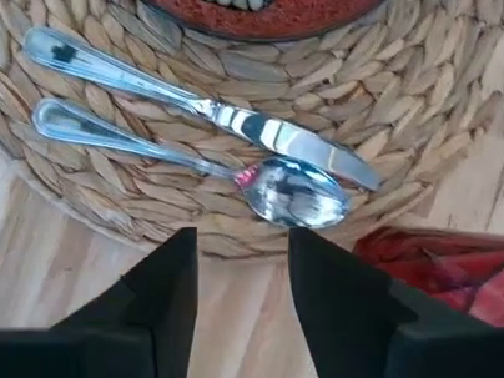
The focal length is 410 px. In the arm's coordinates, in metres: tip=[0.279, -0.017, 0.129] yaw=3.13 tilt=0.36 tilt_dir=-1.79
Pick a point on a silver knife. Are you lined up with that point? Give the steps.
Silver knife: pixel (55, 50)
Going straight down, the gripper lands at: (207, 212)
Error right in the image ≈ -0.084 m
Error up in the image ≈ 0.090 m
Image right, in the arm's axes = (cos(yaw), sin(yaw)) = (cos(3.13), sin(3.13)) = (-1.000, 0.012)
Image up, in the arm's axes = (-sin(yaw), cos(yaw)) = (-0.012, -1.000)
Move = error right × image right + error up × image up = -0.084 × (-1.000, 0.012) + 0.090 × (-0.012, -1.000) = (0.083, -0.091) m
Target = tip + move = (0.279, -0.017) + (0.083, -0.091) = (0.362, -0.108) m
Distance to move = √(0.083² + (-0.091)²) = 0.123 m
Lined up (within 0.02 m)? 0.123 ≥ 0.02, so no
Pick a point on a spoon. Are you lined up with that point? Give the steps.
Spoon: pixel (297, 196)
Going straight down, the gripper lands at: (207, 212)
Error right in the image ≈ 0.044 m
Error up in the image ≈ 0.012 m
Image right, in the arm's axes = (cos(yaw), sin(yaw)) = (cos(3.13), sin(3.13)) = (-1.000, 0.012)
Image up, in the arm's axes = (-sin(yaw), cos(yaw)) = (-0.012, -1.000)
Move = error right × image right + error up × image up = 0.044 × (-1.000, 0.012) + 0.012 × (-0.012, -1.000) = (-0.044, -0.011) m
Target = tip + move = (0.279, -0.017) + (-0.044, -0.011) = (0.235, -0.028) m
Distance to move = √((-0.044)² + (-0.011)²) = 0.045 m
Lined up (within 0.02 m)? 0.045 ≥ 0.02, so no
